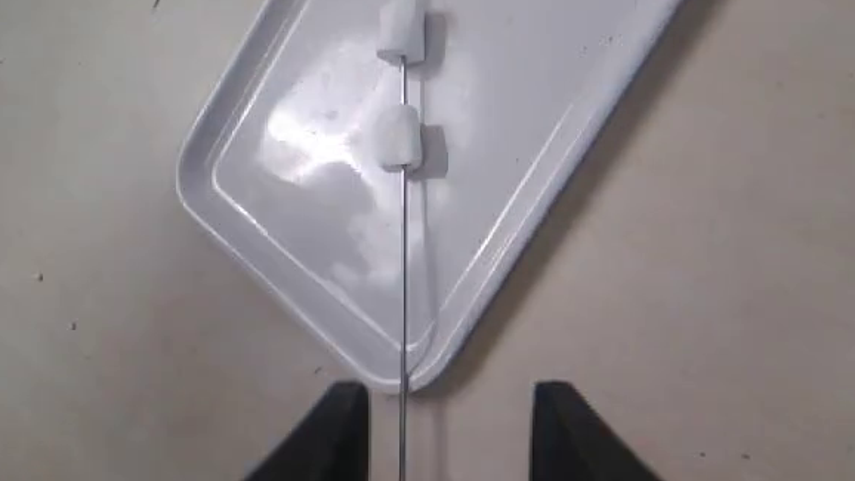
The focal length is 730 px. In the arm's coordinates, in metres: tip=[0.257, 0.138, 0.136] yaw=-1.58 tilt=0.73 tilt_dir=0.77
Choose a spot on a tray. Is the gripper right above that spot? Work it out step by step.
Tray: pixel (551, 8)
Spot straight below the gripper: (683, 391)
Offset right in the image ≈ -0.051 m
Offset up in the image ≈ 0.152 m
Image right, in the arm's axes = (cos(yaw), sin(yaw)) = (cos(-1.58), sin(-1.58)) = (-0.009, -1.000)
Image up, in the arm's axes = (-sin(yaw), cos(yaw)) = (1.000, -0.009)
Move = offset right × image right + offset up × image up = -0.051 × (-0.009, -1.000) + 0.152 × (1.000, -0.009) = (0.152, 0.050) m
New position = tip + move = (0.257, 0.138) + (0.152, 0.050) = (0.409, 0.188) m
Distance to move = √(0.152² + 0.050²) = 0.160 m
Lined up (within 0.02 m)? 0.160 ≥ 0.02, so no
